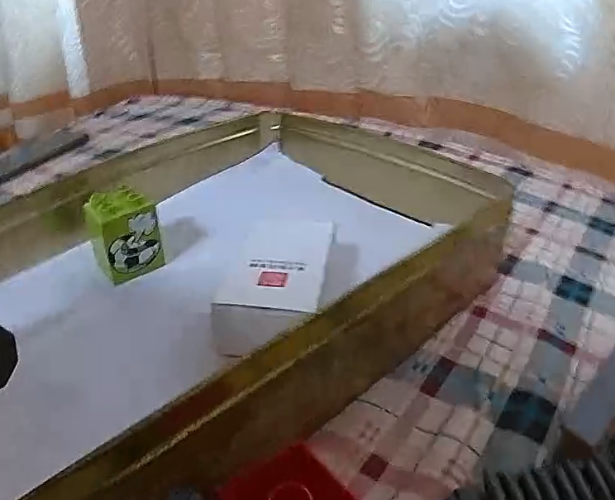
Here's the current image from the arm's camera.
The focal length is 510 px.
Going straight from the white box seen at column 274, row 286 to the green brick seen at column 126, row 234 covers 9 cm.
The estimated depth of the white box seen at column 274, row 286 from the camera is 20 cm.
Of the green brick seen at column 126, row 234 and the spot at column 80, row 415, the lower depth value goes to the spot at column 80, row 415.
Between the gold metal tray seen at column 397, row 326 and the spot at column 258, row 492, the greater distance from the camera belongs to the gold metal tray seen at column 397, row 326.
